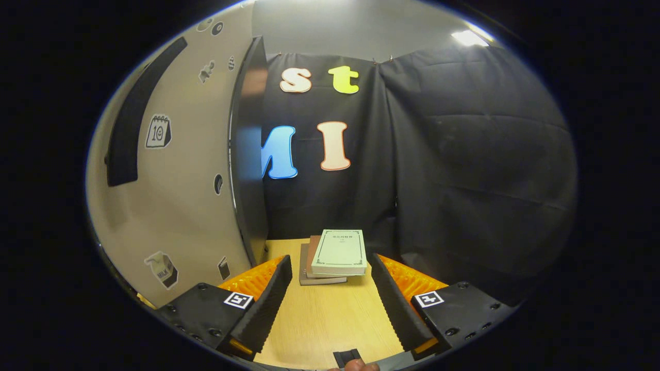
**Question:** How far into the scene is point (230, 243), counting from the camera? Give it in cm. A rough figure will do. Digits only.
**Answer:** 27

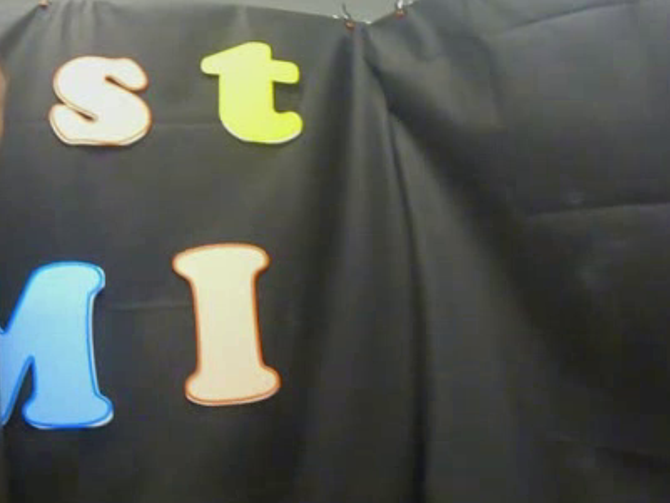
**Question:** How far into the scene is point (0, 343), counting from the camera? Give it in cm. A rough figure will do. Digits only.
**Answer:** 65

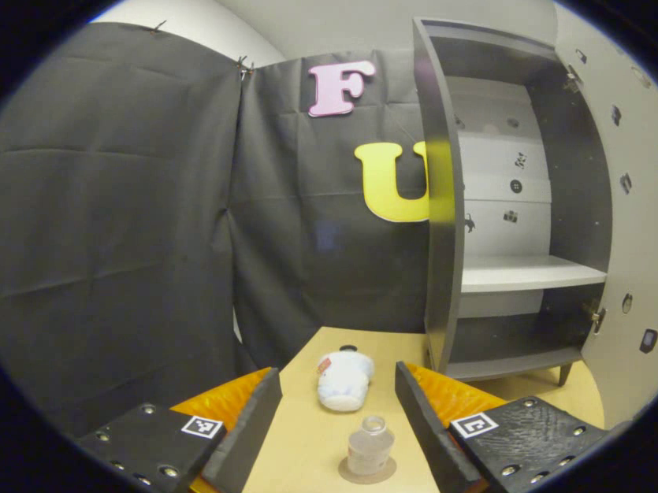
**Question:** How far into the scene is point (350, 299), counting from the camera? Give it in cm. A rough figure will do. Digits only.
**Answer:** 91

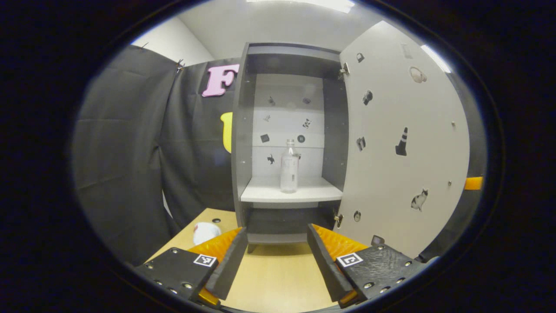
**Question:** How far into the scene is point (311, 128), counting from the camera? Give it in cm. A rough figure will do. Digits only.
**Answer:** 70

